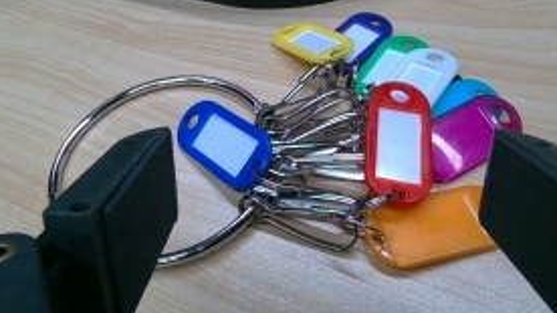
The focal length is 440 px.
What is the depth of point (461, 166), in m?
0.15
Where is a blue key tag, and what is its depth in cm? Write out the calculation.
Location: (229, 144)
Edge pixels: (207, 169), (241, 119)
Size in the image = √((241 - 207)² + (169 - 119)²) = 60 px
True size ≈ 2.1 cm
Distance = focal length × true size / size in the image = 440 × 2.1 / 60 = 15.4 cm
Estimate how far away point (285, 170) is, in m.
0.14
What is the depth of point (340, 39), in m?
0.18
